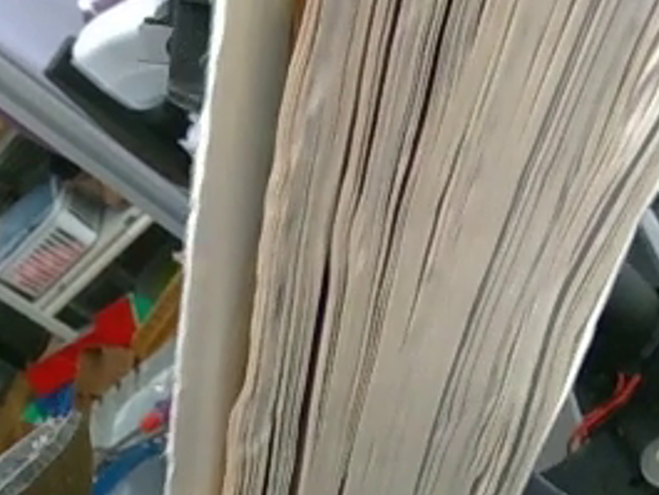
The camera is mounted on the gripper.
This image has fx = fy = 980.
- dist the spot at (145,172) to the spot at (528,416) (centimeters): 68.2
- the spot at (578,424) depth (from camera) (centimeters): 51.9
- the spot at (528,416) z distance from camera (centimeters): 9.1
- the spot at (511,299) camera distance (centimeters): 8.5
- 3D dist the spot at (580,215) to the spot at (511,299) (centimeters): 0.9
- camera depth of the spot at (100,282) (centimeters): 270.9
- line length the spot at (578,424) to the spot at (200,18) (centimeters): 36.0
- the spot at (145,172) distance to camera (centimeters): 75.1
